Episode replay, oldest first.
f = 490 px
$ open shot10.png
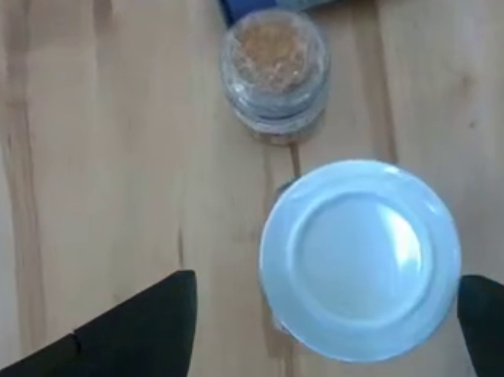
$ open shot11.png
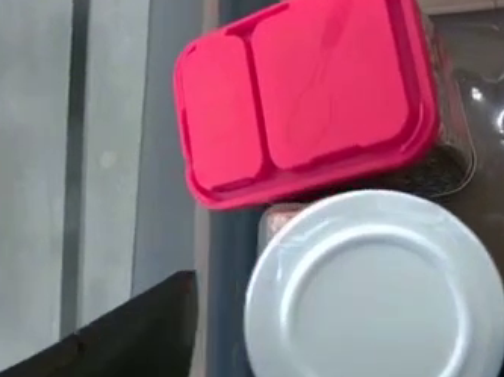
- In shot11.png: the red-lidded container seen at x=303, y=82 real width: 45 mm
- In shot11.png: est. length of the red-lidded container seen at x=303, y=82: 63 mm
